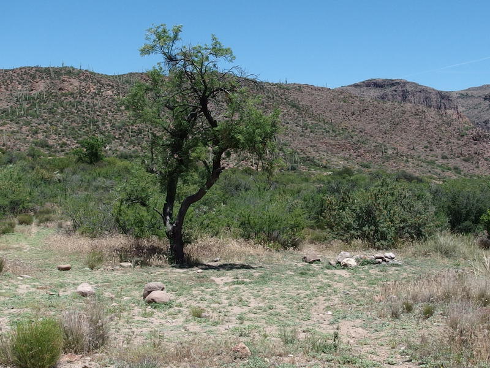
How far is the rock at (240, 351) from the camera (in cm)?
548.8
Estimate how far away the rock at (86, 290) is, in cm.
840.6
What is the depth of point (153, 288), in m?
8.32
